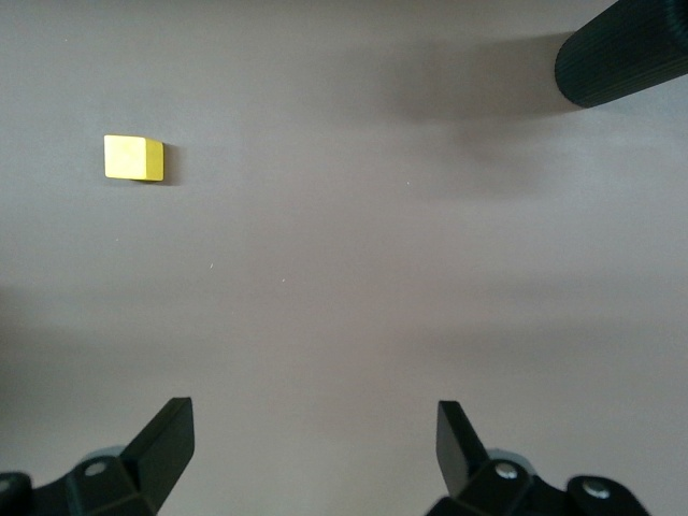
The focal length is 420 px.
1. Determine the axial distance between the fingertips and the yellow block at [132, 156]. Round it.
approx. 0.34 metres
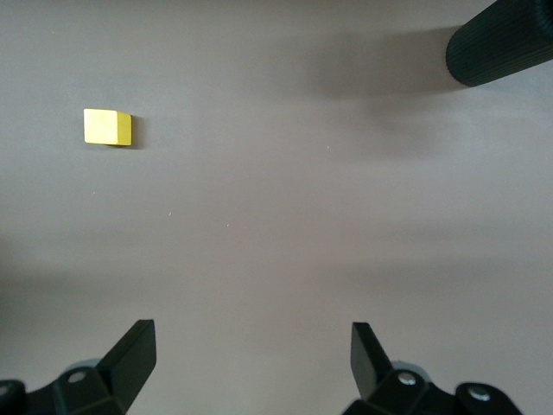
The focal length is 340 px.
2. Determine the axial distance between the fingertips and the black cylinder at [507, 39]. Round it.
approx. 0.23 metres
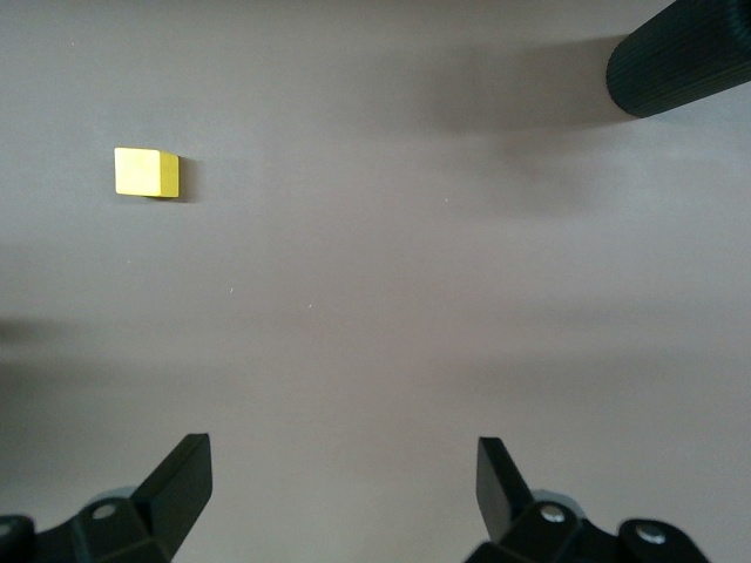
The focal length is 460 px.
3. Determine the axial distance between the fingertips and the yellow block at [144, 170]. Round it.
approx. 0.34 metres
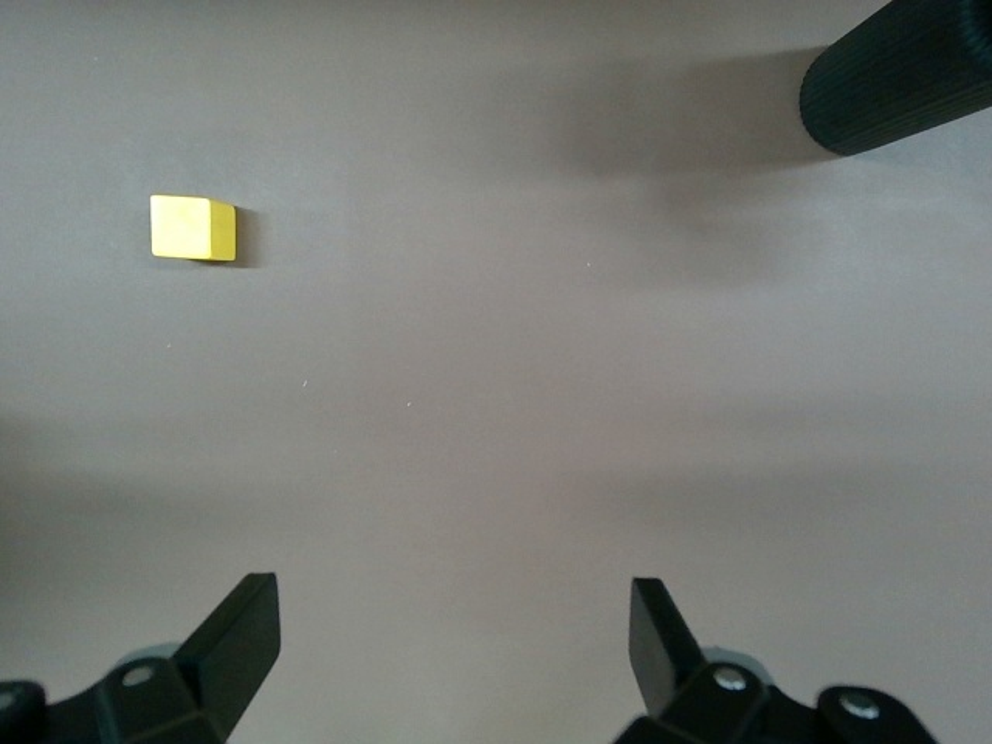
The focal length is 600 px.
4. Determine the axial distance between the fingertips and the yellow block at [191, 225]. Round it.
approx. 0.34 metres
